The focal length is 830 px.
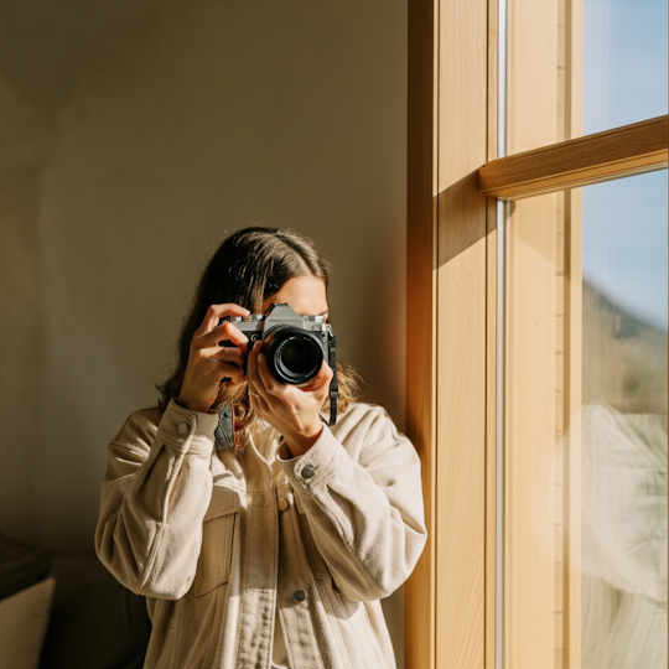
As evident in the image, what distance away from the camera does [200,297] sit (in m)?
1.27

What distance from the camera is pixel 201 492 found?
1074 mm

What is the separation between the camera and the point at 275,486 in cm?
117

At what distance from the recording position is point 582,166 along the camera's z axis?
3.87 feet

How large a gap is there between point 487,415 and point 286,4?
960 millimetres

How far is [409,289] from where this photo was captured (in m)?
1.36

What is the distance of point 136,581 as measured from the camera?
1.07 metres

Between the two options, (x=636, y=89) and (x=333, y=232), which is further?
(x=333, y=232)

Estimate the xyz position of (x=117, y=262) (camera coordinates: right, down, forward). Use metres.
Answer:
(-0.63, -0.21, 2.40)

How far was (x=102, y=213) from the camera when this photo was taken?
247cm

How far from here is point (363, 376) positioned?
1.48 meters

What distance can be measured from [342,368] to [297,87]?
2.14 ft

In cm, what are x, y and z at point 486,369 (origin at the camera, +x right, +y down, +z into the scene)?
(25, 6, 136)

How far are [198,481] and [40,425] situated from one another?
1.88 metres

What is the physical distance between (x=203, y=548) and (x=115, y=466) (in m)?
0.17

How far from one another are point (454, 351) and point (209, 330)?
1.42 ft

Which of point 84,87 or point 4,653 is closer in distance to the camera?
point 4,653

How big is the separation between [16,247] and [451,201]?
6.26ft

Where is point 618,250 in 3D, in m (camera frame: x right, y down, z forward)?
(0.41, -0.12, 1.18)

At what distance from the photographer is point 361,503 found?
41.3 inches

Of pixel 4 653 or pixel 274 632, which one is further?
pixel 4 653

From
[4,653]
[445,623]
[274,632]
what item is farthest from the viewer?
[4,653]

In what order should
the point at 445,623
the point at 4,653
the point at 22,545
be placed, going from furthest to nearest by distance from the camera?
the point at 22,545, the point at 4,653, the point at 445,623
